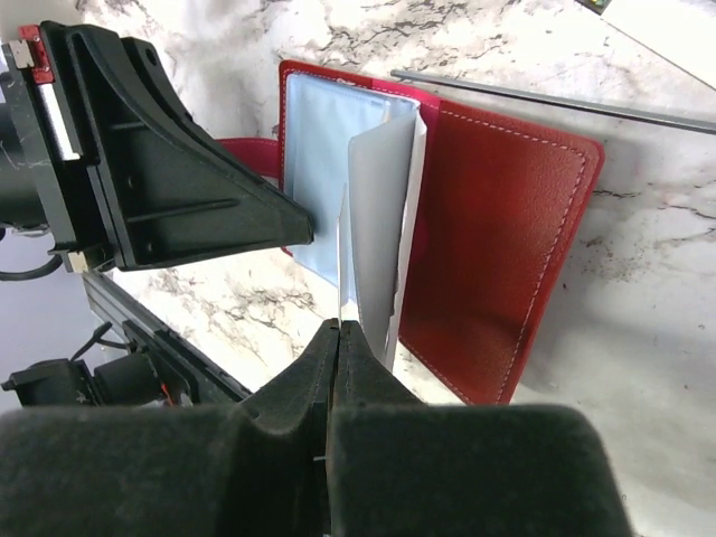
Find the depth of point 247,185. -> It's 7.9 inches away.
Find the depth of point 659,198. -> It's 4.8 inches away.
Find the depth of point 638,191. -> It's 4.9 inches away.
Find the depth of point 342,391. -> It's 3.4 inches away.
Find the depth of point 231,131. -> It's 10.6 inches away.
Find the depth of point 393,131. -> It's 5.3 inches away.
